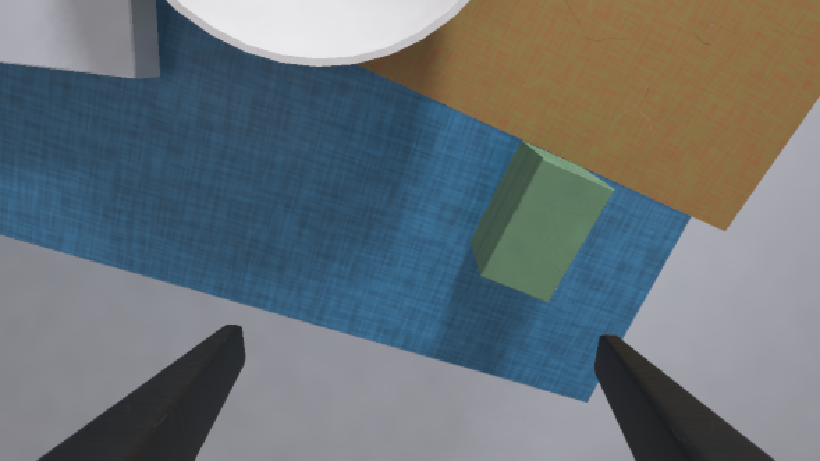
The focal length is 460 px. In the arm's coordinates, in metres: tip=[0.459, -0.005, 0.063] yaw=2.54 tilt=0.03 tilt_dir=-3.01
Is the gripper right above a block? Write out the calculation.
Block: pixel (538, 222)
Spot straight below the gripper: (417, 188)
Gap right in the image ≈ 0.054 m
Gap up in the image ≈ -0.001 m
Image right, in the arm's axes = (cos(yaw), sin(yaw)) = (cos(2.54), sin(2.54)) = (-0.824, 0.566)
Image up, in the arm's axes = (-sin(yaw), cos(yaw)) = (-0.566, -0.824)
Move = gap right · image right + gap up · image up = 0.054 · (-0.824, 0.566) + (-0.001) · (-0.566, -0.824) = (-0.044, 0.031) m
Goal = tip + move = (0.459, -0.005) + (-0.044, 0.031) = (0.415, 0.026) m
Length of the move = √((-0.044)² + 0.031²) = 0.054 m
Lined up (within 0.02 m)? 0.054 ≥ 0.02, so no
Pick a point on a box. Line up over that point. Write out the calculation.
Box: pixel (64, 16)
Spot straight below the gripper: (417, 188)
Gap right in the image ≈ -0.156 m
Gap up in the image ≈ 0.084 m
Image right, in the arm's axes = (cos(yaw), sin(yaw)) = (cos(2.54), sin(2.54)) = (-0.824, 0.566)
Image up, in the arm's axes = (-sin(yaw), cos(yaw)) = (-0.566, -0.824)
Move = gap right · image right + gap up · image up = -0.156 · (-0.824, 0.566) + 0.084 · (-0.566, -0.824) = (0.081, -0.158) m
Goal = tip + move = (0.459, -0.005) + (0.081, -0.158) = (0.540, -0.163) m
Length of the move = √(0.081² + (-0.158)²) = 0.178 m
Lined up before moving (within 0.02 m)? 0.178 ≥ 0.02, so no
